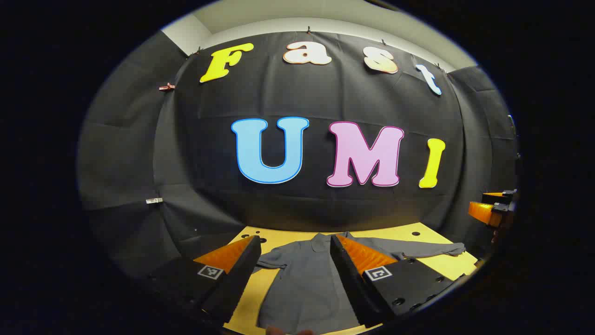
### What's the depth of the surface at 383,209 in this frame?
62.9 cm

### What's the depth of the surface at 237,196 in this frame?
67.6 cm

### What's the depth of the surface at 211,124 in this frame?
59.4 cm

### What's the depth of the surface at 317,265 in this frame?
45.9 cm

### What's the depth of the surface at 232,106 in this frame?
57.7 cm

